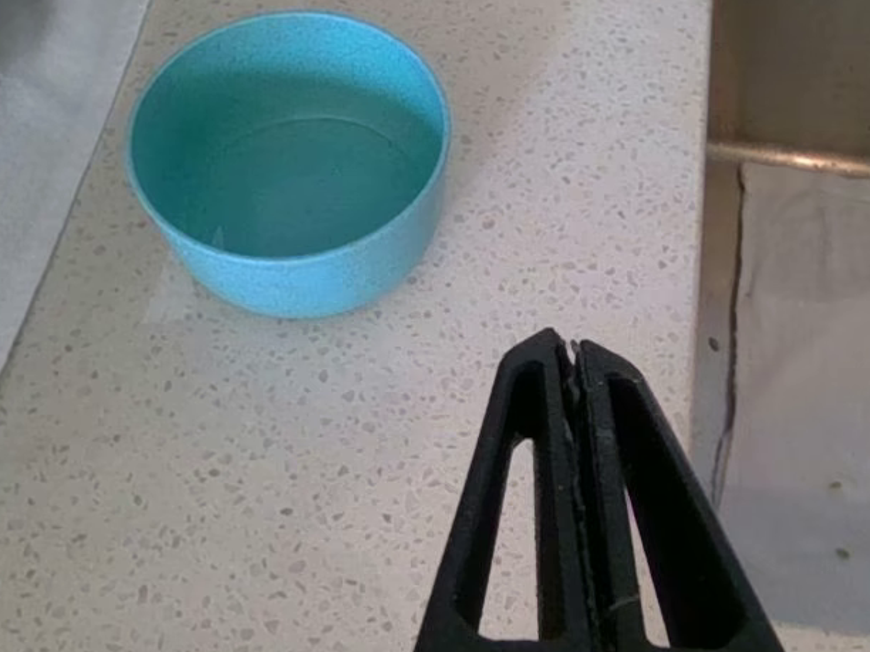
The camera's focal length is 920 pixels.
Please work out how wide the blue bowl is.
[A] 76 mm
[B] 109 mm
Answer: [B] 109 mm
